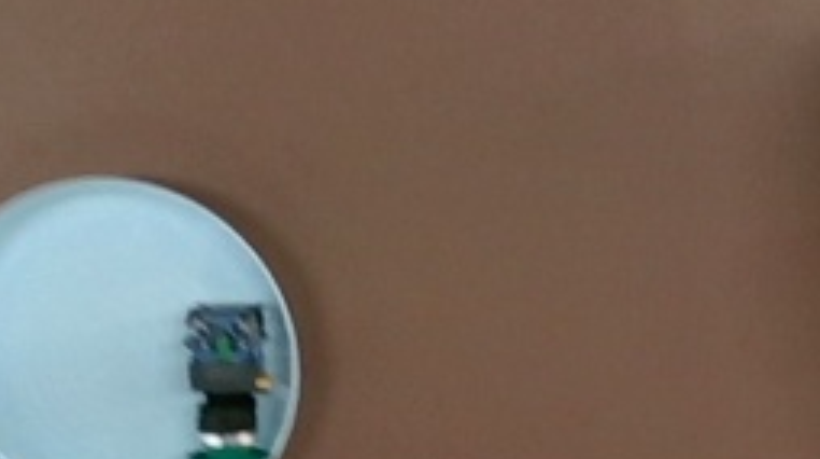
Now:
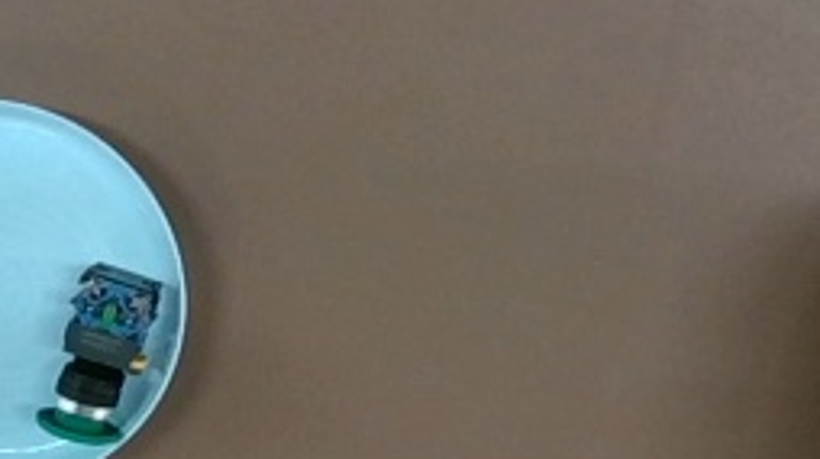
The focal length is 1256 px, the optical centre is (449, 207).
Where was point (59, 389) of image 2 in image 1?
[202, 429]
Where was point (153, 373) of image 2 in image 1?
[280, 388]
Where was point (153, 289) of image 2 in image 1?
[255, 311]
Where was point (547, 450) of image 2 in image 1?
[668, 344]
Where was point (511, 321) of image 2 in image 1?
[594, 233]
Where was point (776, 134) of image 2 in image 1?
out of view
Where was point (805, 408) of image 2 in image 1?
out of view
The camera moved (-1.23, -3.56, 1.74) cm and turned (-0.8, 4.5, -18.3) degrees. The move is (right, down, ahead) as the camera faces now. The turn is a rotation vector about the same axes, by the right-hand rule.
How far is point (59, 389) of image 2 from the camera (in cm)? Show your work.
Same point in image 1: (202, 429)
Lens distortion: small
With the camera's turn undone = (202, 429) rotated by (0.8, -4.5, 18.3) degrees = (44, 309)
Shift in y = 309 - 389 = -80 px
Pixels from centre = 309 - 207 = 102 px
Depth = (focal length * move down - pixels from centre * move ahead) / shift = (1256 * (-3.56) - 102 * 1.74) / (-80) = (-4471.36 - 177.48) / (-80) = -4648.84 / (-80) = 58.1 cm
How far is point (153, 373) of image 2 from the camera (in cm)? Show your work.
Same point in image 1: (280, 388)
Lens distortion: small
With the camera's turn undone = (280, 388) rotated by (0.8, -4.5, 18.3) degrees = (134, 294)
Shift in y = 294 - 373 = -79 px
Pixels from centre = 294 - 207 = 87 px
Depth = (focal length * move down - pixels from centre * move ahead) / shift = (1256 * (-3.56) - 87 * 1.74) / (-79) = (-4471.36 - 151.38) / (-79) = -4622.74 / (-79) = 58.5 cm
